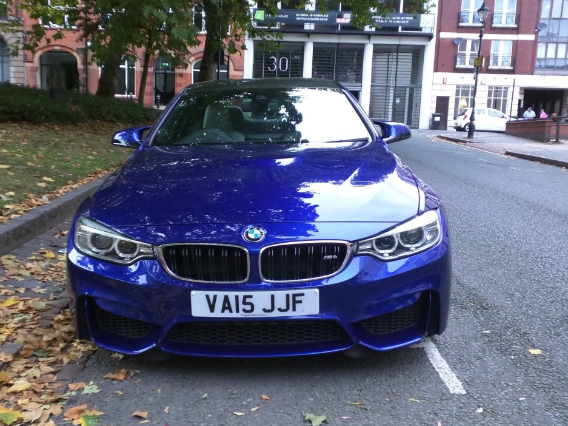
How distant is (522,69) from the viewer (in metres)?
49.1

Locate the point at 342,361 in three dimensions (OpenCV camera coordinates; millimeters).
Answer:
(308, 789, 3282)

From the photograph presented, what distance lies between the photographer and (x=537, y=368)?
3.27m

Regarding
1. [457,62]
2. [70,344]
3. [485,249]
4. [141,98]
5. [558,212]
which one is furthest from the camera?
[457,62]

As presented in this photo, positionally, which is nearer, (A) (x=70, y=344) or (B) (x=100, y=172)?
(A) (x=70, y=344)

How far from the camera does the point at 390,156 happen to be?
403 cm

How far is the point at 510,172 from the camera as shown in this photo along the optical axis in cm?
1387

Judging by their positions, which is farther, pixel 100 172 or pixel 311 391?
pixel 100 172

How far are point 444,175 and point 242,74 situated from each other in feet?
114

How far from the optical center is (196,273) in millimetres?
2887

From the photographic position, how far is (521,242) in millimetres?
6232

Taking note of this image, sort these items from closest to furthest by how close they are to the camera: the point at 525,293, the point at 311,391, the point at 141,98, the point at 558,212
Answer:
the point at 311,391, the point at 525,293, the point at 558,212, the point at 141,98

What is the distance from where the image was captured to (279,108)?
4.67m

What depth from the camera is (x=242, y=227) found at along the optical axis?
2.91 metres

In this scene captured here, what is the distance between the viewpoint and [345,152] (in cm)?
403

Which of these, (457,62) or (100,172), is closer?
(100,172)

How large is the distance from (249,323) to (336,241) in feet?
1.89

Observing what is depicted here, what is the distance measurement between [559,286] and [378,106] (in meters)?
42.4

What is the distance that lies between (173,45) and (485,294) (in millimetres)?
10072

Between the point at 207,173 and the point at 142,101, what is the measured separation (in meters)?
23.1

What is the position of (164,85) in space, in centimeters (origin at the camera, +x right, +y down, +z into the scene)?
(-821, -872, 4231)

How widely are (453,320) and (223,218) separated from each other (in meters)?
1.81

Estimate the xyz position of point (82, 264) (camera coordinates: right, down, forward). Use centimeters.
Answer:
(-100, 26, 305)
